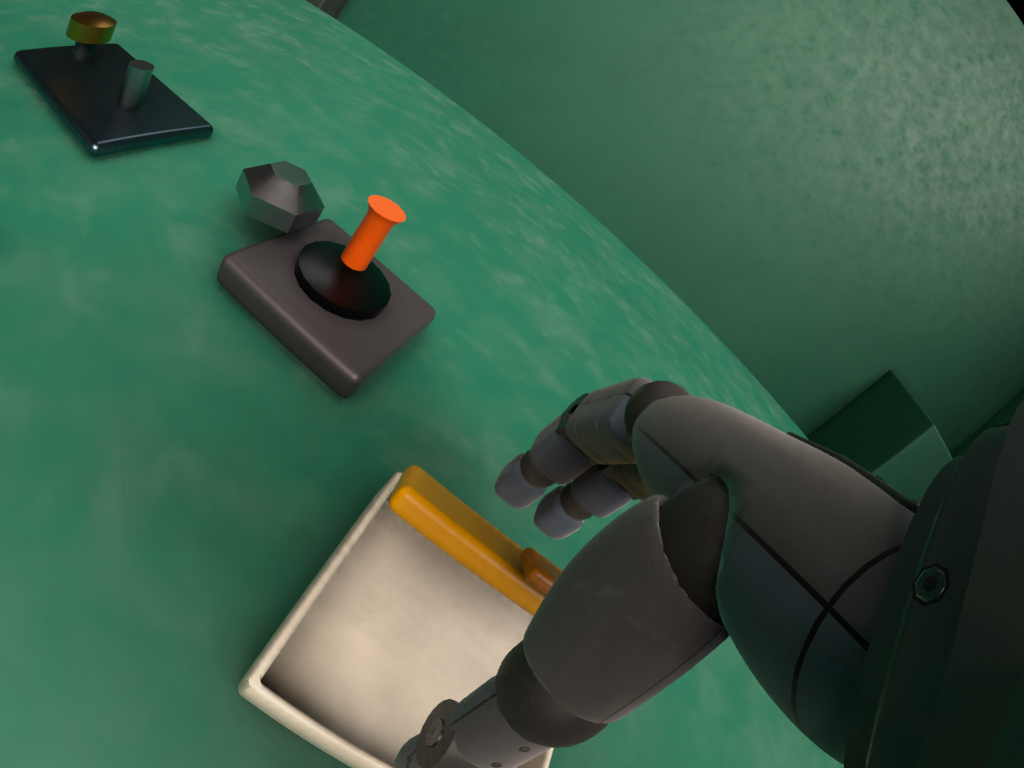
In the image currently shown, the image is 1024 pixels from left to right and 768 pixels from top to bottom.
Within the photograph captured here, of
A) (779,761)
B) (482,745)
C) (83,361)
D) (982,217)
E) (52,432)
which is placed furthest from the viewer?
(982,217)

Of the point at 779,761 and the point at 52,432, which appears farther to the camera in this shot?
the point at 779,761

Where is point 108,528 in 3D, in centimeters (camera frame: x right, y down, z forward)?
(-12.4, 4.4, 11.5)

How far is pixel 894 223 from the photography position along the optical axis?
128.1 centimetres

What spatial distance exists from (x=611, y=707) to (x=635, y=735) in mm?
169

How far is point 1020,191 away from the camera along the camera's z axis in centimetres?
103.3

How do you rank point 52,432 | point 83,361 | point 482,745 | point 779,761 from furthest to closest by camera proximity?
point 779,761 > point 83,361 > point 52,432 > point 482,745

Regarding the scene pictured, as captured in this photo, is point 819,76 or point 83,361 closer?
point 83,361

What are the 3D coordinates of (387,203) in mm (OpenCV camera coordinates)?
(-57, -83, 217)

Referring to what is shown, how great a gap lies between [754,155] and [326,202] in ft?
4.884

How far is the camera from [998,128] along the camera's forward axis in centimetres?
97.6

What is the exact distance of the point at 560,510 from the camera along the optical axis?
0.172 meters

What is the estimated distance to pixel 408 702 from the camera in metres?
0.142

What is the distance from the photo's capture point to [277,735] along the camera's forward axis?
0.364 ft

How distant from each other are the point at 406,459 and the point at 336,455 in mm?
34

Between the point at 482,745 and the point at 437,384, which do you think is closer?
the point at 482,745

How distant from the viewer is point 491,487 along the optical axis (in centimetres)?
24.2

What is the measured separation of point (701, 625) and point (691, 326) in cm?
75.3

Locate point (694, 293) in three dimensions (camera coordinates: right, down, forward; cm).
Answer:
(61.9, -30.7, 161.0)

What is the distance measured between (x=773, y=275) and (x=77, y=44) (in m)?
1.762

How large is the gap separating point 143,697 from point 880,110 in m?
1.910

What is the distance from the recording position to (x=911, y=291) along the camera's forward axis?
135.6 centimetres

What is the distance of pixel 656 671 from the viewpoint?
6.5cm
